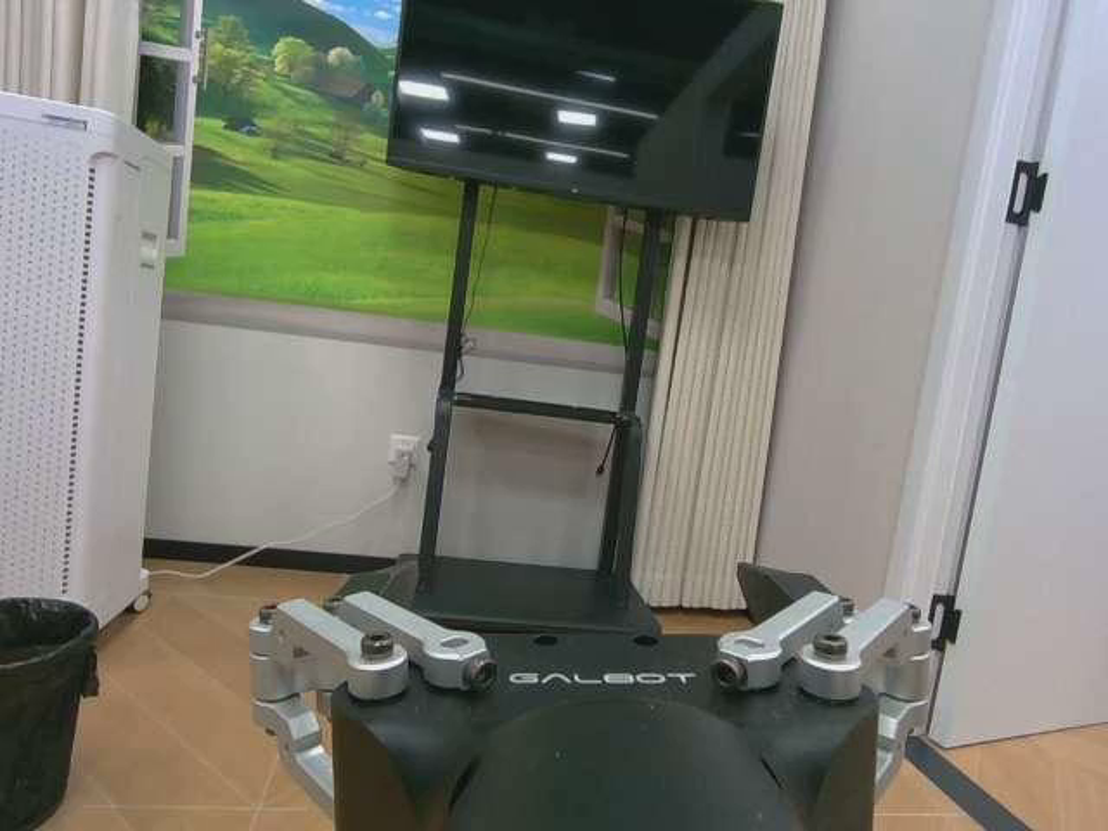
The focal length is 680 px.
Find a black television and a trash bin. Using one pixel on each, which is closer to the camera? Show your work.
Black television: pixel (620, 103), depth ≈ 172.2 cm
Trash bin: pixel (28, 682), depth ≈ 84.2 cm
Compare the depths: 84.2 < 172.2
Closer to the camera: trash bin
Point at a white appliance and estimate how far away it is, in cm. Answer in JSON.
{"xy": [82, 177], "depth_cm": 118.4}
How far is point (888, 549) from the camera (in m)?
1.524
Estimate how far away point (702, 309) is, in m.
1.942
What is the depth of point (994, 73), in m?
1.349
